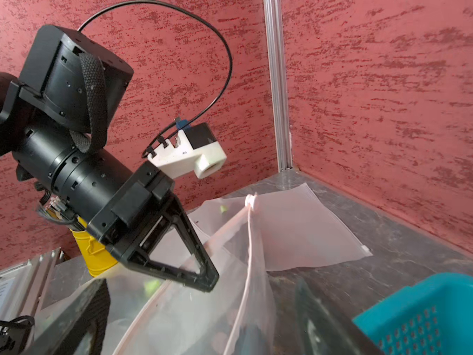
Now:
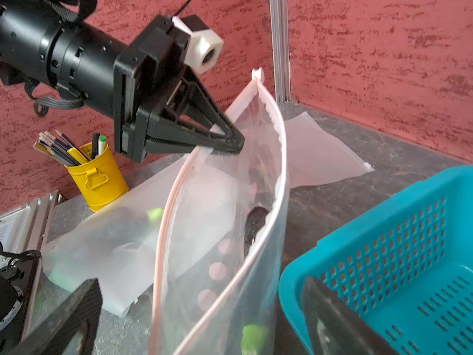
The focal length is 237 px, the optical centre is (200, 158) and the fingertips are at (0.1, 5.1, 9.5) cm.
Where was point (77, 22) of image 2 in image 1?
[88, 151]
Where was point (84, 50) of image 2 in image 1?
[88, 173]
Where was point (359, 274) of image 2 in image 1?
out of view
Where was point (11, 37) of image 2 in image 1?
[30, 153]
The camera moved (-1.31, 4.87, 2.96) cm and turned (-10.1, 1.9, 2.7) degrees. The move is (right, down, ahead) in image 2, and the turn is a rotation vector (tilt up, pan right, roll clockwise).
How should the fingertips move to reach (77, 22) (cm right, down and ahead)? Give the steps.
Match in image 1: (88, 151)
Lens distortion: small, but non-square pixels can throw off triangulation
Depth by eye ≈ 17.5 cm
Right of the camera ≈ -9.1 cm
Down from the camera ≈ -9.4 cm
From the fingertips = (right, down, depth) - fingertips = (-9.1, -9.4, 17.5) - (0.1, 5.1, 9.5) = (-9.2, -14.5, 8.0) cm
Would closing now pinch that exact spot? no
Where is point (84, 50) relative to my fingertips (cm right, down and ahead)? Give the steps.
Match in image 1: (88, 173)
Lens distortion: small, but non-square pixels can throw off triangulation
Depth by eye ≈ 16.6 cm
Right of the camera ≈ -8.2 cm
Down from the camera ≈ -7.1 cm
From the fingertips = (right, down, depth) - fingertips = (-8.2, -7.1, 16.6) - (0.1, 5.1, 9.5) = (-8.3, -12.2, 7.1) cm
Would closing now pinch that exact spot? no
